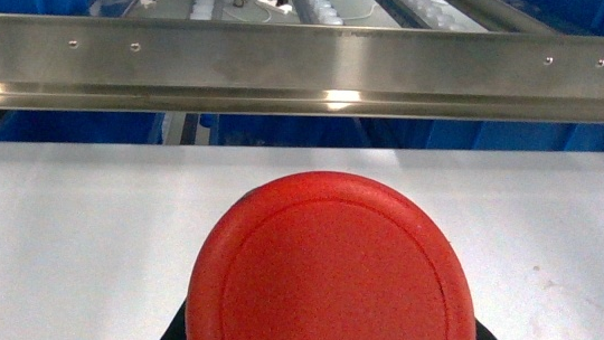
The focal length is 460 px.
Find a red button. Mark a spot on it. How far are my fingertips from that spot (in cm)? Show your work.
Where the fingertips would meet: pixel (304, 241), depth ≈ 10.0 cm
Red button: pixel (330, 292), depth ≈ 6.5 cm
Ahead = object depth − fingertip depth = 6.5 − 10.0 = -3.5 cm
Right of the fingertips ≈ 0.1 cm
Down from the fingertips ≈ -0.1 cm
Distance = √(ahead² + right² + down²) = √((-3.5)² + 0.1² + (-0.1)²) = 3.5 cm
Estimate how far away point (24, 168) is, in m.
0.507
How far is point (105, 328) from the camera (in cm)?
37.6
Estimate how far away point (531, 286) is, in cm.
43.5
